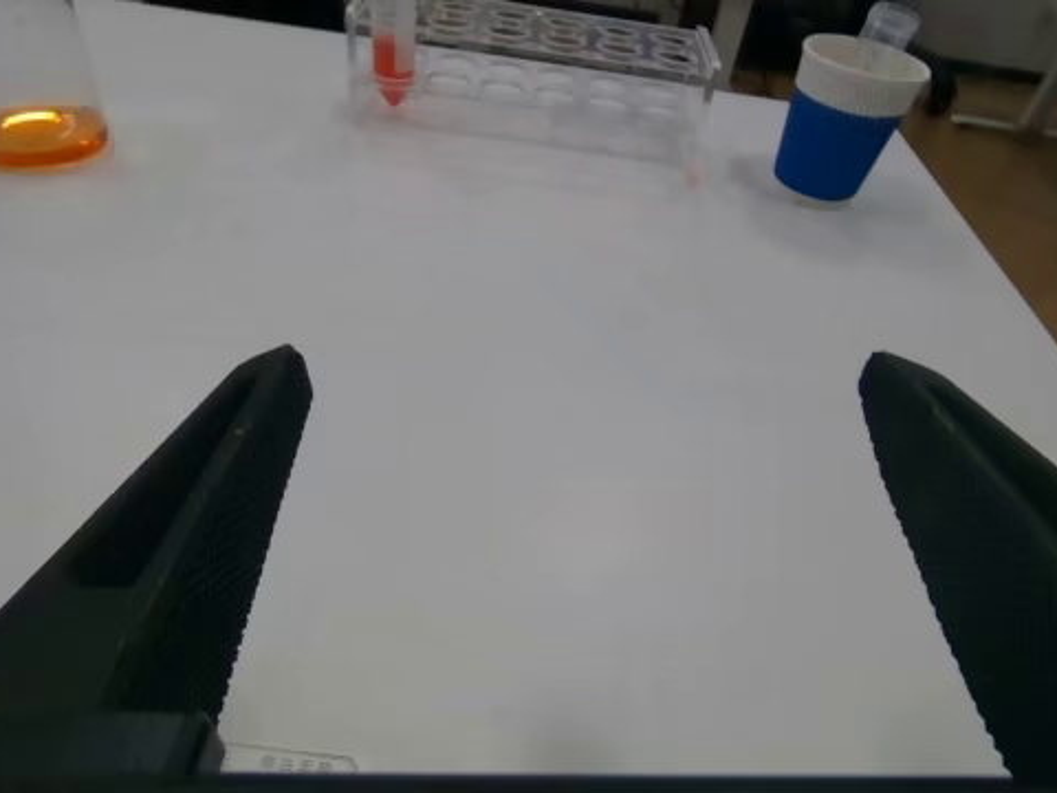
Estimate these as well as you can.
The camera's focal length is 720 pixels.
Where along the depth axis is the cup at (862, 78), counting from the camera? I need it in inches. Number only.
16.4

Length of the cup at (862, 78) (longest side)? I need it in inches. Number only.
4.0

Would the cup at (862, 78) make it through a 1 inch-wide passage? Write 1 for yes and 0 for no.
0

